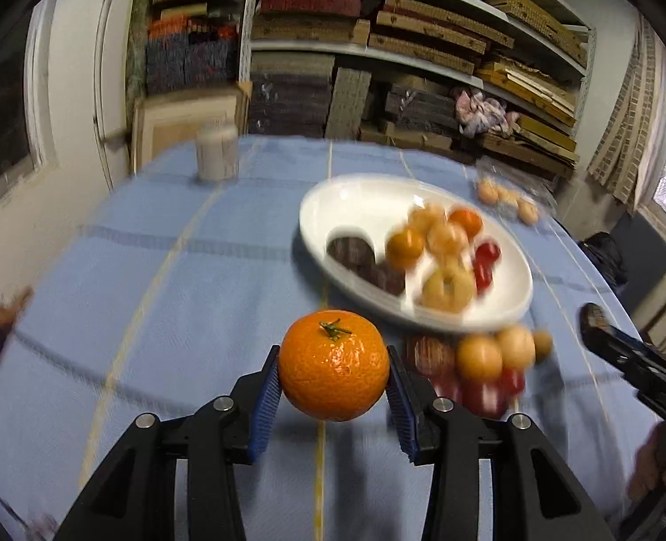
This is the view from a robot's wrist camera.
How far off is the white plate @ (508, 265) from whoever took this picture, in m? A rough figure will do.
approx. 0.27 meters
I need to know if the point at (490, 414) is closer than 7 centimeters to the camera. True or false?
false
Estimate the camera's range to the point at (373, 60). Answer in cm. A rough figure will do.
approx. 102 centimeters
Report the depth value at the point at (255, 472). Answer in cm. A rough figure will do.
approx. 12 centimeters
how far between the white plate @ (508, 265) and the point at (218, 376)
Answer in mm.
approx. 312 millimeters
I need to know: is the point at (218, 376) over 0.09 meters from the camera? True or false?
true
